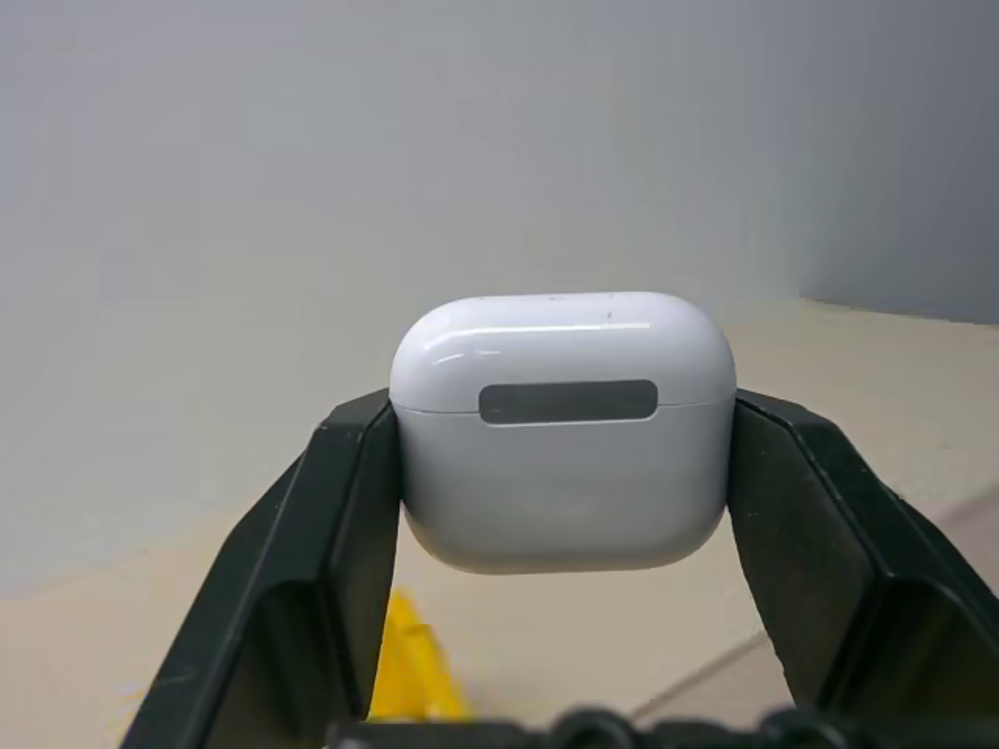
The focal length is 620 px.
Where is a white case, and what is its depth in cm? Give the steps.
Position in the image: (564, 451)
Edges: (402, 438), (731, 426)
Apparent span = √((731 - 402)² + (438 - 426)²) = 329 px
Physical span ≈ 4.7 cm
Depth = focal length × physical span / apparent span = 620 × 4.7 / 329 = 8.9 cm
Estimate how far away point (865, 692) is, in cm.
6.5
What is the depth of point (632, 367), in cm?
8.3
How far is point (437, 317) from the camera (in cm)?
8.8
